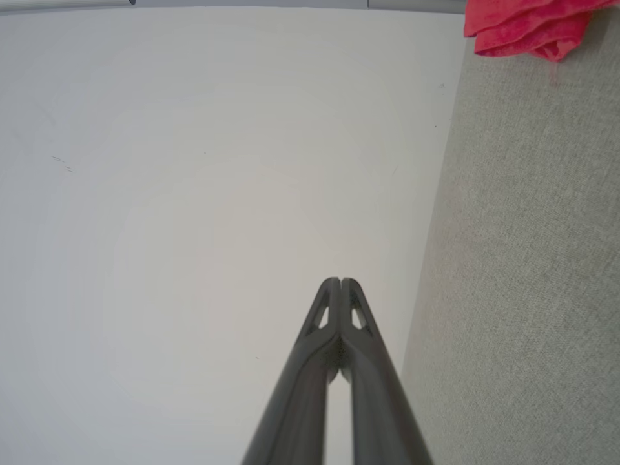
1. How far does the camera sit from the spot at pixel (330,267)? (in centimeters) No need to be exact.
About 55 centimeters
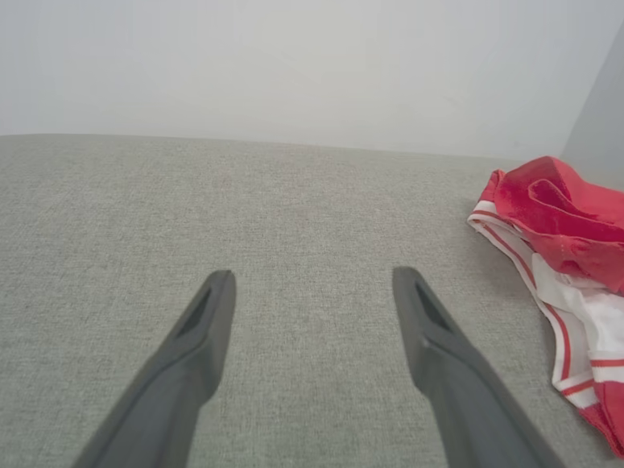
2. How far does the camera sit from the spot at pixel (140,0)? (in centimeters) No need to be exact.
About 53 centimeters
